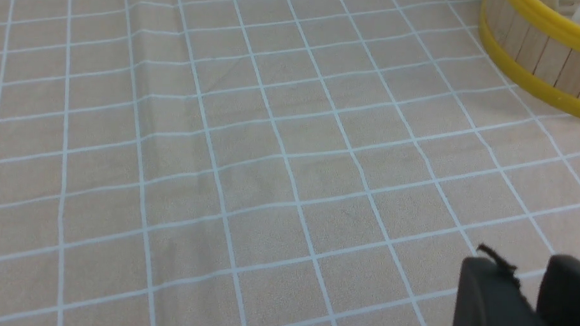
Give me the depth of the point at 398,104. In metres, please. around 0.438 metres
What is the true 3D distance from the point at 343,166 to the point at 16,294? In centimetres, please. around 21.3 centimetres
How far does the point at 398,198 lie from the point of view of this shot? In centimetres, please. around 37.7 centimetres
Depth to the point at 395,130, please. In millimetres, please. around 419 millimetres
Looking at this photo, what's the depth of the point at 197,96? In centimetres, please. around 43.8 centimetres
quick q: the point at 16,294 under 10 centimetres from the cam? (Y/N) N
